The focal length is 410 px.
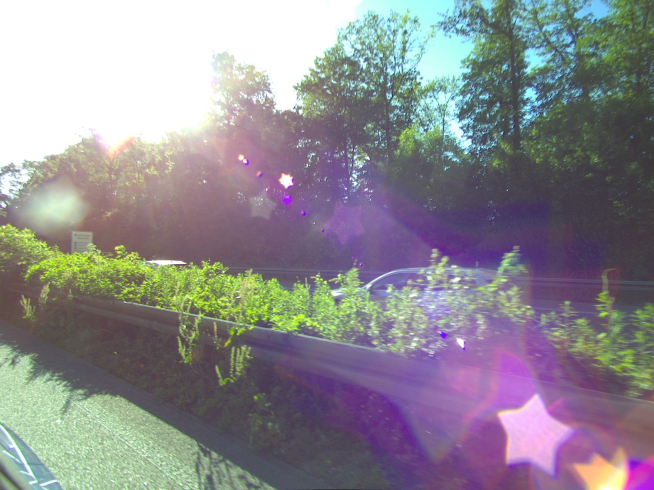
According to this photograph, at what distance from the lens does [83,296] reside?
23.2 ft

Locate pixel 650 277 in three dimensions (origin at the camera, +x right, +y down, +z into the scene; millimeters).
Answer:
(11519, 1124, 14171)

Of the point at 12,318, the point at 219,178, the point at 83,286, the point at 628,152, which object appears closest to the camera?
the point at 83,286

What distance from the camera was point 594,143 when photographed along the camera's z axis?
15591mm

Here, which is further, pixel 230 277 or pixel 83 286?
pixel 83 286

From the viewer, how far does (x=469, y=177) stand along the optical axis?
24884 mm

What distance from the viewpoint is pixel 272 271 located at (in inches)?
1008

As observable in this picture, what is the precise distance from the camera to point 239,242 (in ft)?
111

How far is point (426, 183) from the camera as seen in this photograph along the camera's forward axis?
66.8 ft

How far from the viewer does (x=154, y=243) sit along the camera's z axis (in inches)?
1739

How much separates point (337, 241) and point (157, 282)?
60.9 feet

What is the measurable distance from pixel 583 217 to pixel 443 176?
6666 millimetres

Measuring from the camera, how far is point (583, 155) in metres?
16.5

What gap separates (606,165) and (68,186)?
8534 cm

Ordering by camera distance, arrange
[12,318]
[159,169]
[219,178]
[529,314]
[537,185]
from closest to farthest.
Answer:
[529,314], [12,318], [537,185], [219,178], [159,169]

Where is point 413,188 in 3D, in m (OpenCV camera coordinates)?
(4.37, -2.79, 20.38)

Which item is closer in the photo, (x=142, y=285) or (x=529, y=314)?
(x=529, y=314)

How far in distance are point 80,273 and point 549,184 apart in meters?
17.0

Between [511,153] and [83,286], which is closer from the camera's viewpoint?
[83,286]

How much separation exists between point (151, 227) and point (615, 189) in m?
42.4

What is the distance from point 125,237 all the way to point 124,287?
157ft

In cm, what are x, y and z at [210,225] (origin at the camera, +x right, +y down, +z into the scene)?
(-1035, -171, 3657)

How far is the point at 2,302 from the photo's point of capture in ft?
34.8
